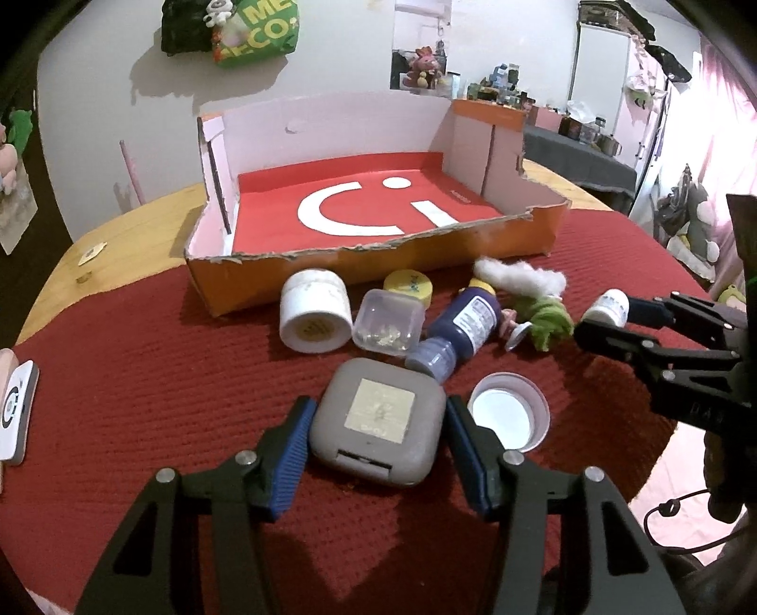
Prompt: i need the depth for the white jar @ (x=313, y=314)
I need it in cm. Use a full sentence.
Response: Relative to the camera, the white jar @ (x=313, y=314) sits at a depth of 12.4 centimeters.

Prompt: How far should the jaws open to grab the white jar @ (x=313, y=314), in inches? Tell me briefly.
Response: The white jar @ (x=313, y=314) measures 1.3 inches across.

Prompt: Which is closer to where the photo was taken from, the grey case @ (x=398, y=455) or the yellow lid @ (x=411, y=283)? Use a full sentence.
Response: Out of the grey case @ (x=398, y=455) and the yellow lid @ (x=411, y=283), closest to the camera is the grey case.

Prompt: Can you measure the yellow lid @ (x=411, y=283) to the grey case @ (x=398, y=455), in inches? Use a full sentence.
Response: Going straight from the yellow lid @ (x=411, y=283) to the grey case @ (x=398, y=455) covers 4.1 inches.

